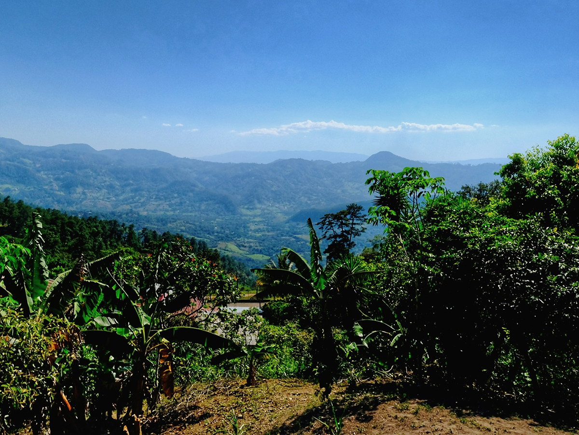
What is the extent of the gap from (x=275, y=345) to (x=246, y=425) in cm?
296

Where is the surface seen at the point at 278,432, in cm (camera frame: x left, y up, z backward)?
(25, -469, -765)

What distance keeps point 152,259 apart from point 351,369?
631cm

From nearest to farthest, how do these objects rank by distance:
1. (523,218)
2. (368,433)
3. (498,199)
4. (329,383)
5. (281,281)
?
(368,433) < (329,383) < (281,281) < (523,218) < (498,199)

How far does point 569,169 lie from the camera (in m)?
13.9

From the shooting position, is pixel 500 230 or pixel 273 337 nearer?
pixel 500 230

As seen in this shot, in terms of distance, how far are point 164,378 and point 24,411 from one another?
2.52m

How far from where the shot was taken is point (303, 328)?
17.9 metres

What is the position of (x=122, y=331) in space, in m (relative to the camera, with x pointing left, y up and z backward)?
(3.69, -2.52, -7.75)

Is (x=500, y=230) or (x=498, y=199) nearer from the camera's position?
(x=500, y=230)

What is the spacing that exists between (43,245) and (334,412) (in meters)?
7.06

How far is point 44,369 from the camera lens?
5793mm

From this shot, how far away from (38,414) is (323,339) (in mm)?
6147

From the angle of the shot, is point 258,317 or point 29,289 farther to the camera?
point 258,317

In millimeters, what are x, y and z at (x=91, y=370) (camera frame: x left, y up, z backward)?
(4198, -3237, -7430)

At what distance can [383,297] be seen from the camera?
1055 cm

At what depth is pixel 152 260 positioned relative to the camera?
9.77 m

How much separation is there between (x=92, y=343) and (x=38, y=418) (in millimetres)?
1477

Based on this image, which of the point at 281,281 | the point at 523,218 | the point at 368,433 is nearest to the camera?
the point at 368,433

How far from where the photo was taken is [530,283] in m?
6.59

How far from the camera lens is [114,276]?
8.72 meters

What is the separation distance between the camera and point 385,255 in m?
10.4

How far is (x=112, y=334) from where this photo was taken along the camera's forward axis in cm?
748
